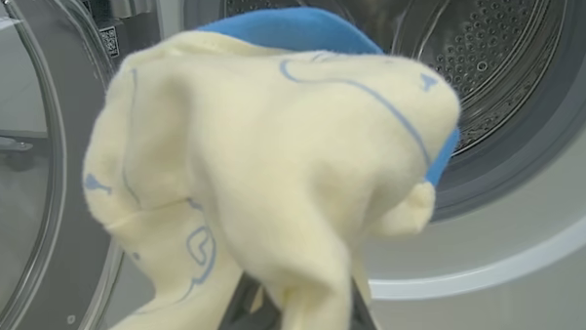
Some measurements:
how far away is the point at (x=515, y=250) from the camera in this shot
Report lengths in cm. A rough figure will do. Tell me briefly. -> That's 44 cm.
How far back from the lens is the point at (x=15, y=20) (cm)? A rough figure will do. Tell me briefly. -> It's about 27 cm away.
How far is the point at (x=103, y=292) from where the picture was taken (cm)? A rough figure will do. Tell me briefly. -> Estimated at 27 cm.
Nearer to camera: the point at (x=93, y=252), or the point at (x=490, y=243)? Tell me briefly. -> The point at (x=93, y=252).
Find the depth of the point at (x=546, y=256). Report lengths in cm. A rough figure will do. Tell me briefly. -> It's about 42 cm away.
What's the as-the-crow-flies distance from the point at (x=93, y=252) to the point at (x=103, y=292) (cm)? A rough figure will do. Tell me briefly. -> They're about 3 cm apart.
